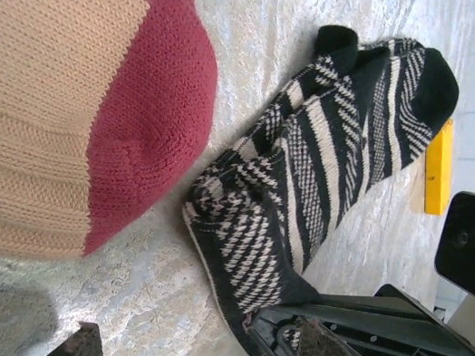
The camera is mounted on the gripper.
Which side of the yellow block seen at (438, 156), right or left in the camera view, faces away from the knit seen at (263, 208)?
Right.
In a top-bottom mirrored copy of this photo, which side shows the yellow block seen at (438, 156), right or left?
Right.
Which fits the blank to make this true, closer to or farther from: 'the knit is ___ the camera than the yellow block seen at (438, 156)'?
Closer to.
